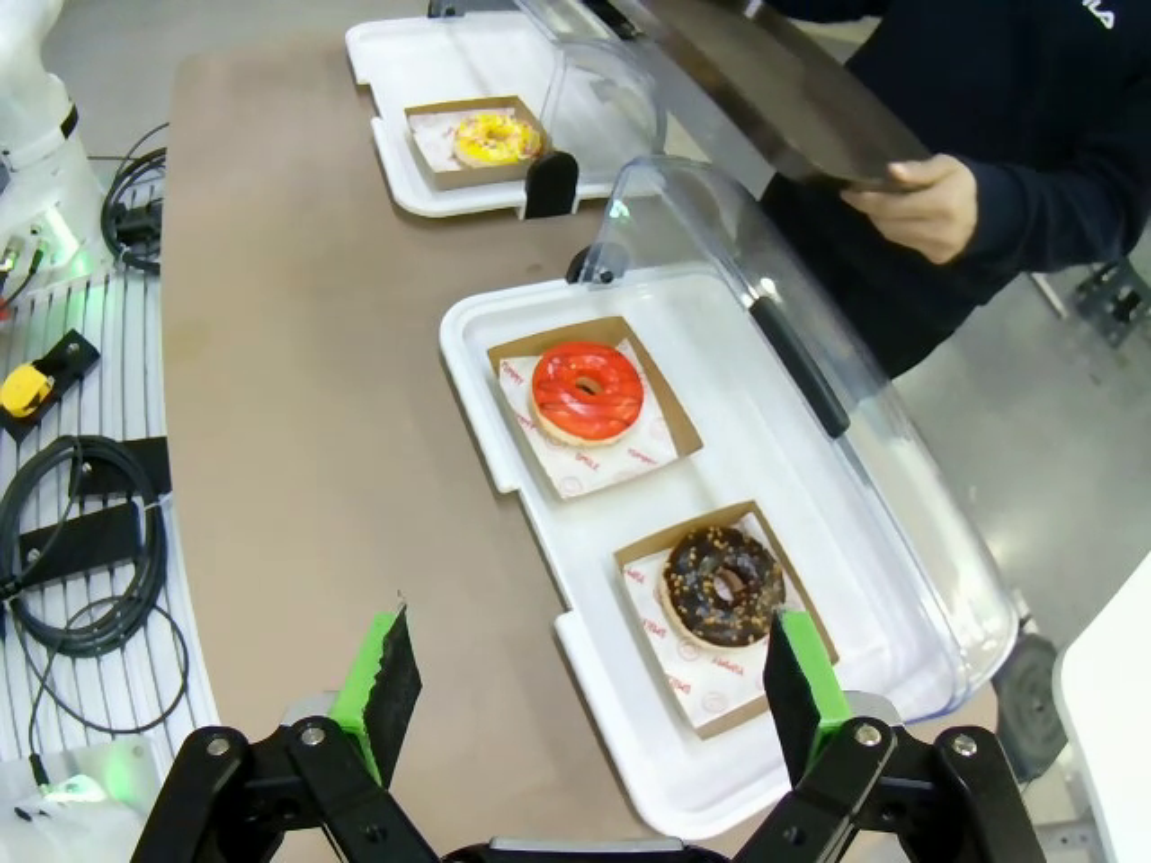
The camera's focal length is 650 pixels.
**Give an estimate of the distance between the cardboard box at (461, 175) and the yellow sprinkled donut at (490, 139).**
7.1 centimeters

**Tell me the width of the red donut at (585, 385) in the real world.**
8.7 centimeters

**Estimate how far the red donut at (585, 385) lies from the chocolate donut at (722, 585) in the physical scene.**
18.6 centimeters

